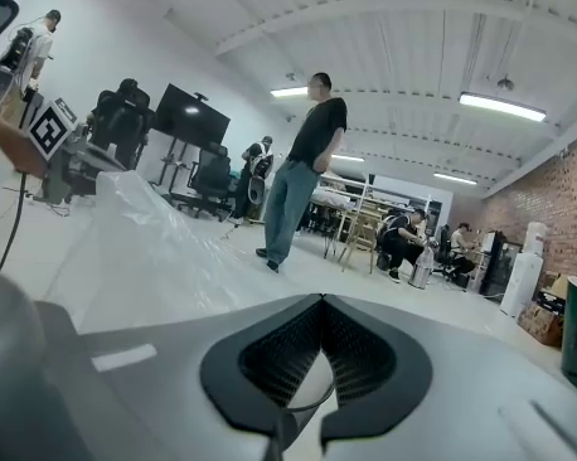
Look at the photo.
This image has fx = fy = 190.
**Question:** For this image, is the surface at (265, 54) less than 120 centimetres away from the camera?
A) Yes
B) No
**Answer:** B) No

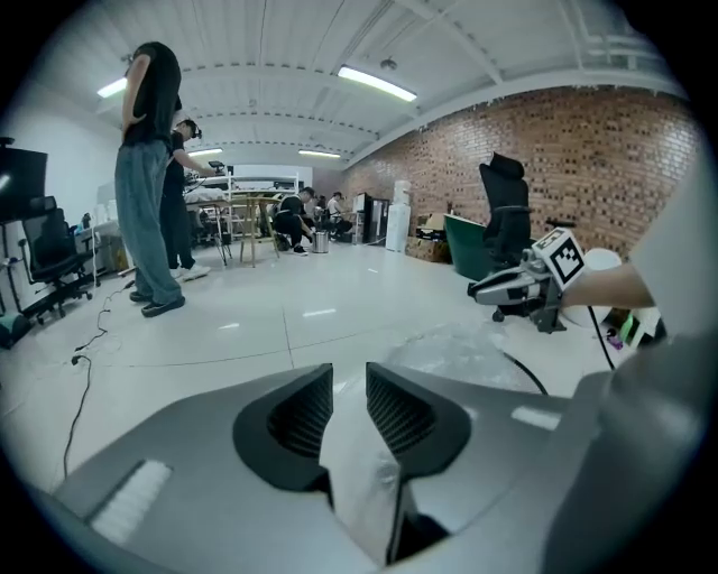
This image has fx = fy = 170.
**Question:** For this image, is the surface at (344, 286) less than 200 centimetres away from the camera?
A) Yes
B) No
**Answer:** A) Yes

